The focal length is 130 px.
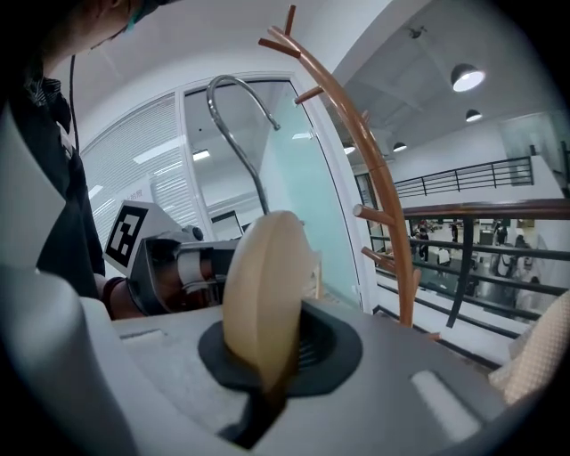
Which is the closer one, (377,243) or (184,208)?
(184,208)

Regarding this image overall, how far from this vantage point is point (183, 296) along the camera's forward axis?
0.341 ft

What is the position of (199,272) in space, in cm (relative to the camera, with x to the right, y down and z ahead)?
(-7.4, 3.9, 10.1)

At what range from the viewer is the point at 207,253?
0.345 feet

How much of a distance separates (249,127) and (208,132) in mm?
960

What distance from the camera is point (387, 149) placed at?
3.178 metres

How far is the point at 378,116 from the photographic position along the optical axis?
310.4 centimetres

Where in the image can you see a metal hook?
(215,107)

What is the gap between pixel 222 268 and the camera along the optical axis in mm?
104

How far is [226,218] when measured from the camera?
3.651 m

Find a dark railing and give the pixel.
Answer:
(481,214)

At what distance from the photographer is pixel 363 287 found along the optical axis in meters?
1.056

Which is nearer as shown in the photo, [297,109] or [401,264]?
[401,264]

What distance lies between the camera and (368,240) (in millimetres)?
1014

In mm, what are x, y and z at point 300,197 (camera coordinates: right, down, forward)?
(182, -366, 1602)

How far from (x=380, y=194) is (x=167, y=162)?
3.446 feet

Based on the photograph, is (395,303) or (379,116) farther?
(379,116)

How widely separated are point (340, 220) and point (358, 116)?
963 mm

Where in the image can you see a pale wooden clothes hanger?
(263, 286)

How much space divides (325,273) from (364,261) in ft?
2.403
